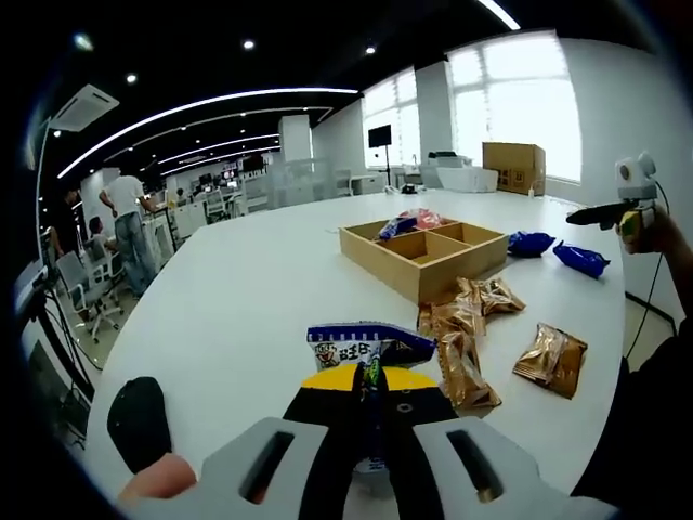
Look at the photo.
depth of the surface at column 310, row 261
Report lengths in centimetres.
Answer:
About 38.5 centimetres
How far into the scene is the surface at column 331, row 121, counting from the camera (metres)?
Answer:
About 5.359 metres
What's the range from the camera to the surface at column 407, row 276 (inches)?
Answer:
About 9.9 inches
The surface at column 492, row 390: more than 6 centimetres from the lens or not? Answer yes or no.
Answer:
Yes
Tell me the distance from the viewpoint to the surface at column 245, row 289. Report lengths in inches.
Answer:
About 11.9 inches
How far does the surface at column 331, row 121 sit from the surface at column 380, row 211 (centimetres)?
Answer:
About 593.9 centimetres
